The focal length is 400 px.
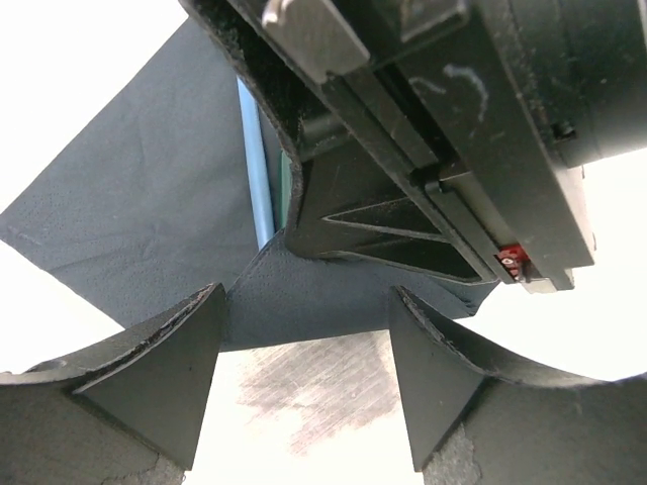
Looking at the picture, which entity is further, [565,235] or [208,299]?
[208,299]

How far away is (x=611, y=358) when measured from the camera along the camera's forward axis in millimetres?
186

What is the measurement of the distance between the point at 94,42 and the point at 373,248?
17.4cm

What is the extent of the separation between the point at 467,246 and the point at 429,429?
0.05 meters

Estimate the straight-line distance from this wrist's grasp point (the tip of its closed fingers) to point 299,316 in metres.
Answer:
0.03

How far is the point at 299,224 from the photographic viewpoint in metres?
0.13

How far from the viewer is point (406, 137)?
65 mm

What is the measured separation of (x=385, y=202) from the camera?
10.8 cm

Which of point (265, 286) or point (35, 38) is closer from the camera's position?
point (265, 286)

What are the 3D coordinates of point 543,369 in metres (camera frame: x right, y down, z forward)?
(0.042, 0.023, 0.074)

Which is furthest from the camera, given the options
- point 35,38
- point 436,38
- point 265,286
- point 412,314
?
point 35,38

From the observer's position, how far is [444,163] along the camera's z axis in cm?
7.0

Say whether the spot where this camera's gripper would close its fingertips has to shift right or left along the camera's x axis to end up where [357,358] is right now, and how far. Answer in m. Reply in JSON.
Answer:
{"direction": "right", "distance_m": 0.021}

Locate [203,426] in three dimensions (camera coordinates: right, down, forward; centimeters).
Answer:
(-5.1, 7.8, 17.1)

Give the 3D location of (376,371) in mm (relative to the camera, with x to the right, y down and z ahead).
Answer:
(25, 56, 179)

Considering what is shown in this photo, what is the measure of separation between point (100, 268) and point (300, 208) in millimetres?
111

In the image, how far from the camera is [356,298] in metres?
0.18

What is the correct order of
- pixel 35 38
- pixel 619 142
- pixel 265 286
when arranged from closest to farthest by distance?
pixel 619 142 < pixel 265 286 < pixel 35 38

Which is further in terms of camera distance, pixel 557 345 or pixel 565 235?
pixel 557 345

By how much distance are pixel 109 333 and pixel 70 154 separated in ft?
0.28

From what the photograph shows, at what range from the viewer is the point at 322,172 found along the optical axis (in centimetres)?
10.4

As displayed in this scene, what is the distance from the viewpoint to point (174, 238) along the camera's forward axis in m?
0.18

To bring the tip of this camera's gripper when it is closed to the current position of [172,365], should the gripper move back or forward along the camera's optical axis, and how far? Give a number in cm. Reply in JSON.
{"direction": "back", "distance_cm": 5.2}

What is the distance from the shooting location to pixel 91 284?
0.18 m

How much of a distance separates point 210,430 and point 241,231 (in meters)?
0.09

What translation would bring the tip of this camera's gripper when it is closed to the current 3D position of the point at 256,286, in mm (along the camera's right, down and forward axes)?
(-23, 0, 19)

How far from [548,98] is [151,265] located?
0.550ft
